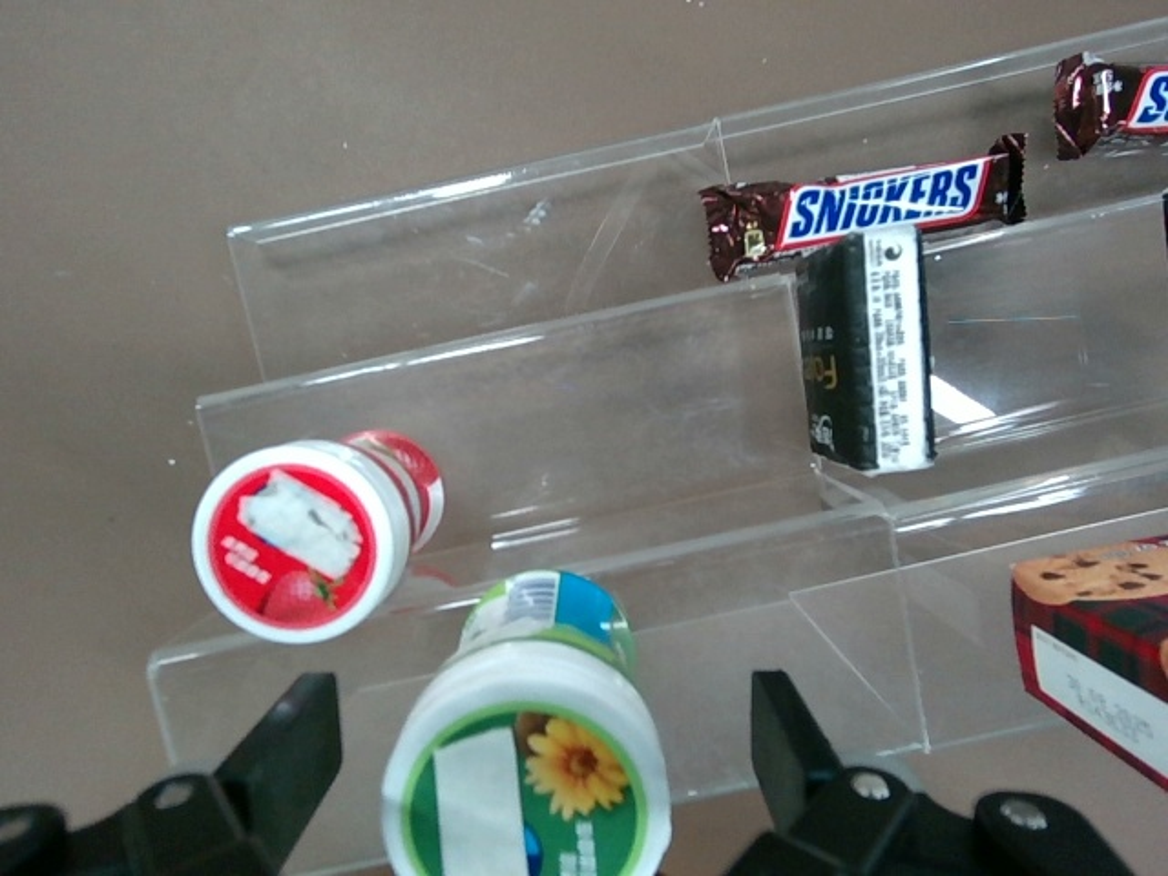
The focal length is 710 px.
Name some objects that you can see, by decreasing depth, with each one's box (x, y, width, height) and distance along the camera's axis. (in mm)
1. snickers bar: [699, 133, 327, 148]; 316 mm
2. snickers bar: [1053, 53, 115, 108]; 305 mm
3. clear acrylic display stand: [150, 18, 1018, 854]; 275 mm
4. red white container: [192, 431, 251, 211]; 187 mm
5. red plaid cookie box: [1011, 537, 157, 253]; 175 mm
6. green white container: [383, 571, 287, 305]; 128 mm

